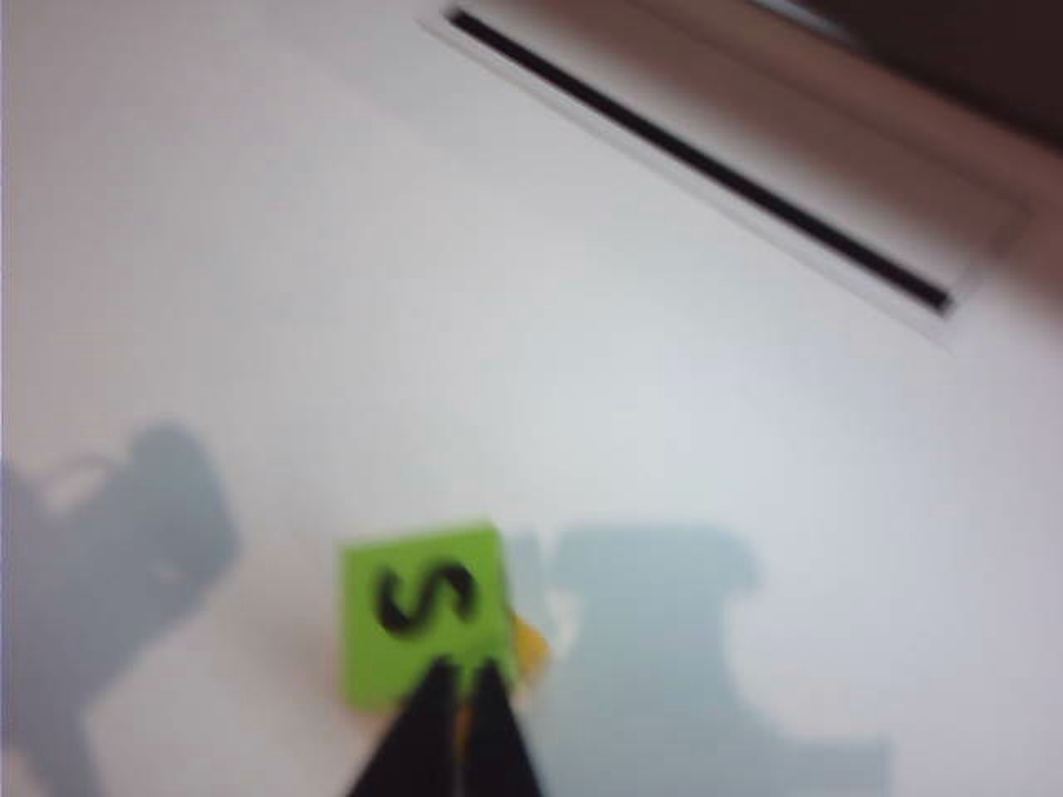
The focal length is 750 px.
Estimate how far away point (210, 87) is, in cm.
48.3
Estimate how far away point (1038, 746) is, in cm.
29.6
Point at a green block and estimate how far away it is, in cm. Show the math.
Position in the image: (426, 598)
Edge pixels: (342, 629), (508, 604)
Size in pixels = √((508 - 342)² + (629 - 604)²) = 168 px
Physical size ≈ 5.1 cm
Depth = focal length · physical size / size in pixels = 750 · 5.1 / 168 = 22.8 cm
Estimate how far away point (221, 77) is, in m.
0.487
